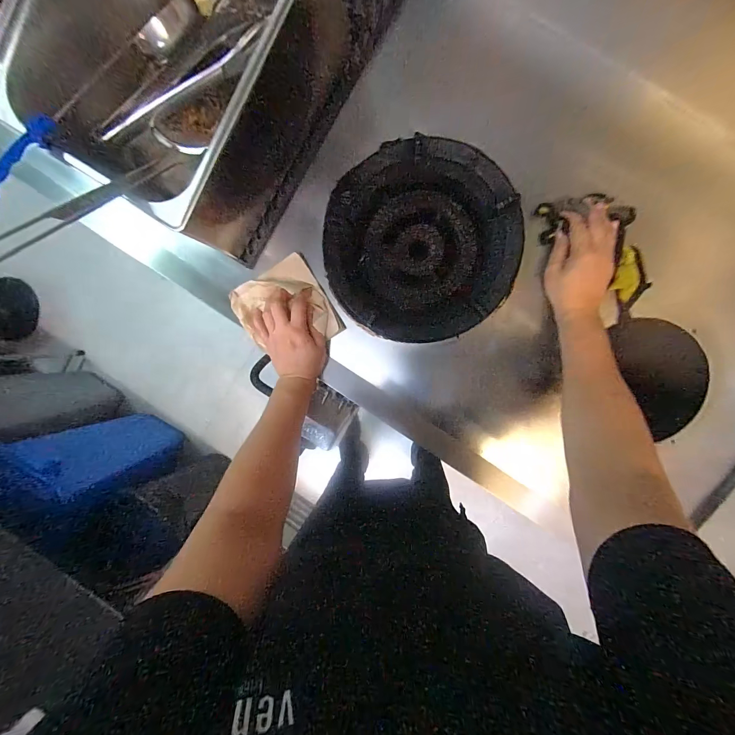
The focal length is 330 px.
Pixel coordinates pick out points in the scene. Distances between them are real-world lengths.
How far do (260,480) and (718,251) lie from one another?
4.076 ft

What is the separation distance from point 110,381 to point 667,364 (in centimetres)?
191.2

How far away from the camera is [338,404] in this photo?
1.817 ft

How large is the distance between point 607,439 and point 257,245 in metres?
0.528

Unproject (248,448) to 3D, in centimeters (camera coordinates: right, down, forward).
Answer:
(-13.5, 9.2, 37.4)

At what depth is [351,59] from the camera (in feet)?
1.494

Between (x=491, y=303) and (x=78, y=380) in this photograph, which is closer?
(x=491, y=303)

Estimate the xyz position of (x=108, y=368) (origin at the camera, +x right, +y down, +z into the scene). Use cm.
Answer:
(-114.7, 0.6, 145.6)

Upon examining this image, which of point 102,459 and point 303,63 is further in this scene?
point 102,459

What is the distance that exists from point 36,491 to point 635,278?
4.553ft

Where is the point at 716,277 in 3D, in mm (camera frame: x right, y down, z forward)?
(945, -245, 888)

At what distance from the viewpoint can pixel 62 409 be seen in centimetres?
139.3

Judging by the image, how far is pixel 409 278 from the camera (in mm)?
517

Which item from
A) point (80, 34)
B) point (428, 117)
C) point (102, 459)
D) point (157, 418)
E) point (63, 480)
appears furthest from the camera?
point (157, 418)

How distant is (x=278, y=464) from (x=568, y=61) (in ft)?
2.430

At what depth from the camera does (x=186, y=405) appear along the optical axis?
152.3 cm

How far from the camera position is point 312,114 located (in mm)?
458

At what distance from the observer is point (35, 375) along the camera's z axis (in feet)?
4.530

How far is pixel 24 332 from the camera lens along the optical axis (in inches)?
57.92

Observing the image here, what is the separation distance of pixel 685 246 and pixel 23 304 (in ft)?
8.261

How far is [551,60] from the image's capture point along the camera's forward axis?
1.739 feet

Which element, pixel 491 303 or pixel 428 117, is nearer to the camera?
pixel 491 303

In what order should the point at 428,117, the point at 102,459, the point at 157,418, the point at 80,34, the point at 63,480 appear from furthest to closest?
1. the point at 157,418
2. the point at 102,459
3. the point at 63,480
4. the point at 428,117
5. the point at 80,34
